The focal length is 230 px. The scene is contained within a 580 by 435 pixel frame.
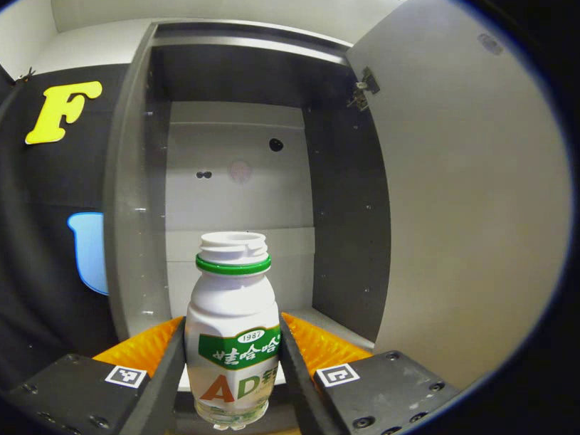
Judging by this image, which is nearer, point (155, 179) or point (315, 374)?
point (315, 374)

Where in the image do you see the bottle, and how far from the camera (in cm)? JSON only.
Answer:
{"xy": [233, 339], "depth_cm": 9.6}

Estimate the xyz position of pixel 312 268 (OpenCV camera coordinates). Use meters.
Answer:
(0.065, 0.151, 0.588)

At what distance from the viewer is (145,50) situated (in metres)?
0.19

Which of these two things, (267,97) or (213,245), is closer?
(213,245)

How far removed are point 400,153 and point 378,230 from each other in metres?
0.14

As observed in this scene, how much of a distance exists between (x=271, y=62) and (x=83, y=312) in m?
0.94

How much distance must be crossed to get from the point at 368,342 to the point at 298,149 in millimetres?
538

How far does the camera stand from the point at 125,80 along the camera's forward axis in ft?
0.57

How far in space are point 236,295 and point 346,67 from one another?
1.600 feet

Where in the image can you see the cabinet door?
[466,199]

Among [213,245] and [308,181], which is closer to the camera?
[213,245]

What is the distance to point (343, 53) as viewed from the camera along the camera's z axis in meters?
0.36

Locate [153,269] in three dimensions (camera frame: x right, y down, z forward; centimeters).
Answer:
(-21.6, 10.0, 31.2)

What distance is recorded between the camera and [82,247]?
18.34 inches

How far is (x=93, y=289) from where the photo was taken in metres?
0.47

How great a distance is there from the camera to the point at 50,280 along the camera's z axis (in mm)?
390

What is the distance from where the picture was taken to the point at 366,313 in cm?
37.5

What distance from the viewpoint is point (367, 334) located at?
0.36 meters
